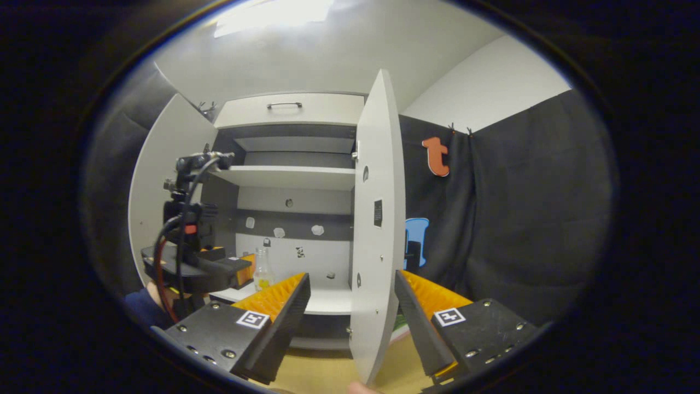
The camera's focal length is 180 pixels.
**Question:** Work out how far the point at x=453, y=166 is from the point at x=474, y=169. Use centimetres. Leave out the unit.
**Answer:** 15.9

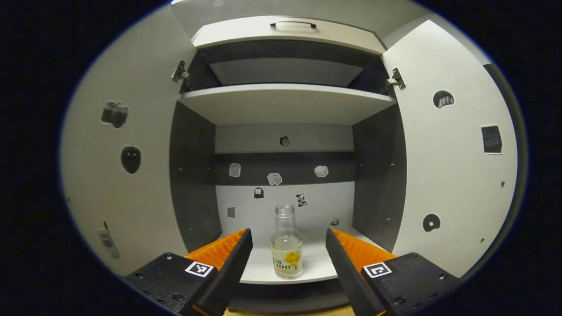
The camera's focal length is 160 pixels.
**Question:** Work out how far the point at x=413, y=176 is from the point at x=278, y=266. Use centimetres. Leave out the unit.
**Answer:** 33.9

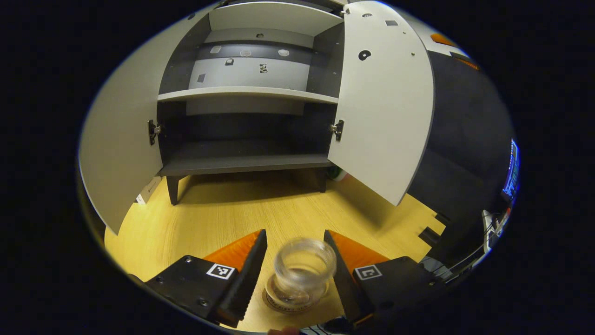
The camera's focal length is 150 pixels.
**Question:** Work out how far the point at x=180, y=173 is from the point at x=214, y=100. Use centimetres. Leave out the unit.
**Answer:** 34.9

